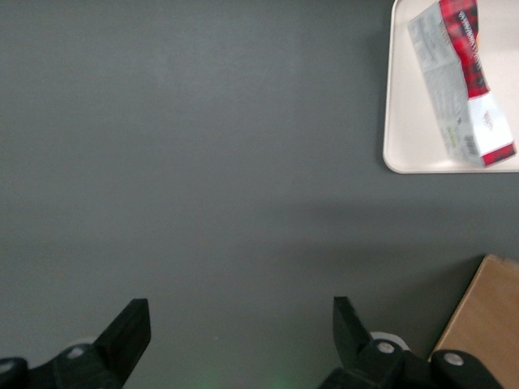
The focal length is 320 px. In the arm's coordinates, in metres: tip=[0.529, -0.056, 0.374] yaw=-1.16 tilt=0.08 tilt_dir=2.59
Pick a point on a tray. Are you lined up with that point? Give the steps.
Tray: at (413, 143)
Where the gripper would land: (267, 183)
Gap right in the picture ≈ 0.234 m
Gap up in the picture ≈ 0.063 m
Picture right, in the arm's axes = (cos(yaw), sin(yaw)) = (cos(-1.16), sin(-1.16)) = (0.399, -0.917)
Picture up, in the arm's axes = (-sin(yaw), cos(yaw)) = (0.917, 0.399)
Move = gap right × picture right + gap up × picture up = 0.234 × (0.399, -0.917) + 0.063 × (0.917, 0.399) = (0.151, -0.189) m
New position = tip + move = (0.529, -0.056) + (0.151, -0.189) = (0.680, -0.245) m
Length of the move = √(0.151² + (-0.189)²) = 0.242 m
Lined up (within 0.02 m)? 0.242 ≥ 0.02, so no
